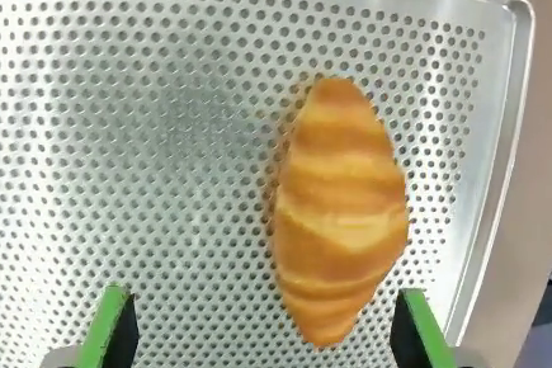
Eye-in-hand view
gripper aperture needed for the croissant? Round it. 7 centimetres
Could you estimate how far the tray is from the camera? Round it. 21 centimetres
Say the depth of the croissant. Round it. 20 centimetres
